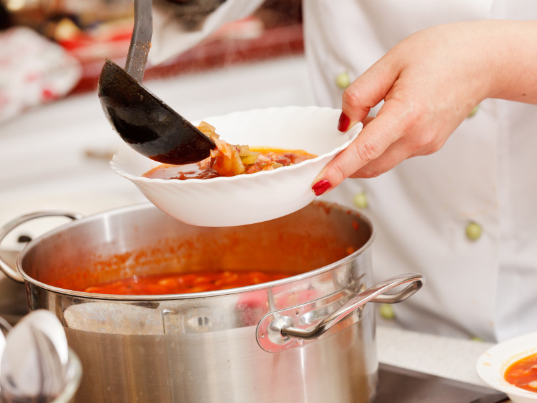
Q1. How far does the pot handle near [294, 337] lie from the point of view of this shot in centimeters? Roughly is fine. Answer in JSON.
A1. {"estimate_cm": 76}

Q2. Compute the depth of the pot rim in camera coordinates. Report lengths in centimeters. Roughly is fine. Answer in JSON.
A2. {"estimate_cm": 74}

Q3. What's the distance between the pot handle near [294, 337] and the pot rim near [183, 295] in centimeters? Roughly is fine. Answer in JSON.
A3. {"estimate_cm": 9}

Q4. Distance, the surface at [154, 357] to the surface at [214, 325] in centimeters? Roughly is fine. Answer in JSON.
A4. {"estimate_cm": 5}

